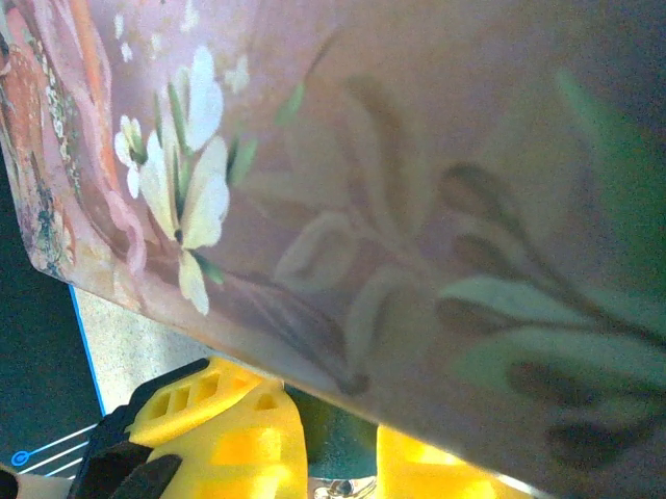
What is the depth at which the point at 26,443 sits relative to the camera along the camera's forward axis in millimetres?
524

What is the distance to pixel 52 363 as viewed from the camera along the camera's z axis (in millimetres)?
548

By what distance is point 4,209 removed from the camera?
0.524m

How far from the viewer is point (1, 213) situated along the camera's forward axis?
1.711 ft

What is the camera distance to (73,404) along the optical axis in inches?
22.10

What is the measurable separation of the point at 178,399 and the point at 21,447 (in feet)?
1.774

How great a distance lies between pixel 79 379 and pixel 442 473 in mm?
649

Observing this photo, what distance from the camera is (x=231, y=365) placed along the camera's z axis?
14.9cm

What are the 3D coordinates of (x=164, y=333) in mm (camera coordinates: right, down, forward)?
(-127, 59, 303)

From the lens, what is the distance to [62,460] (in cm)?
54.7

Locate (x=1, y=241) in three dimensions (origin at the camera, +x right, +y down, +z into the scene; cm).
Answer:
(-42.9, -1.6, 52.0)

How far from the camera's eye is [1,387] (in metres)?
0.510

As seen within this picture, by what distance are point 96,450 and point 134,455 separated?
18 millimetres

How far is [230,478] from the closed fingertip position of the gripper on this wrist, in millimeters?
39

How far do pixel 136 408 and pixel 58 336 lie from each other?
50.1 centimetres

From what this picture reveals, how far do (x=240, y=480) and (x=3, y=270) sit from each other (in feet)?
2.030

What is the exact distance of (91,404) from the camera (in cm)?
57.6

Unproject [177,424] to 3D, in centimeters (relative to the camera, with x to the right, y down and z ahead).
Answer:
(-5.5, 6.0, 14.1)
